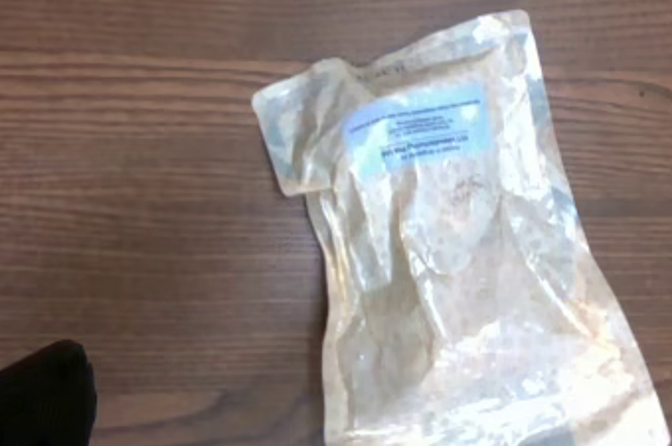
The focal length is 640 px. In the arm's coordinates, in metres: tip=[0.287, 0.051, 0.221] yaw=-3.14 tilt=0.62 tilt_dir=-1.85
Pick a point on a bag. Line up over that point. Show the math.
Bag: at (493, 403)
Going straight down, the gripper lands at: (328, 283)
Offset right in the picture ≈ 0.076 m
Offset up in the picture ≈ -0.054 m
Picture right, in the arm's axes = (cos(yaw), sin(yaw)) = (cos(-3.14), sin(-3.14)) = (-1.000, -0.002)
Picture up, in the arm's axes = (-sin(yaw), cos(yaw)) = (0.002, -1.000)
Move = offset right × picture right + offset up × picture up = 0.076 × (-1.000, -0.002) + (-0.054) × (0.002, -1.000) = (-0.076, 0.054) m
Goal = tip + move = (0.287, 0.051) + (-0.076, 0.054) = (0.211, 0.105) m
Distance to move = √((-0.076)² + 0.054²) = 0.093 m
Lined up to begin with (within 0.02 m)? 0.093 ≥ 0.02, so no
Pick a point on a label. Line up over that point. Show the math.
Label: at (423, 127)
Going straight down, the gripper lands at: (328, 283)
Offset right in the picture ≈ 0.042 m
Offset up in the picture ≈ 0.074 m
Picture right, in the arm's axes = (cos(yaw), sin(yaw)) = (cos(-3.14), sin(-3.14)) = (-1.000, -0.002)
Picture up, in the arm's axes = (-sin(yaw), cos(yaw)) = (0.002, -1.000)
Move = offset right × picture right + offset up × picture up = 0.042 × (-1.000, -0.002) + 0.074 × (0.002, -1.000) = (-0.042, -0.074) m
Goal = tip + move = (0.287, 0.051) + (-0.042, -0.074) = (0.245, -0.023) m
Distance to move = √((-0.042)² + (-0.074)²) = 0.085 m
Lined up to begin with (within 0.02 m)? 0.085 ≥ 0.02, so no
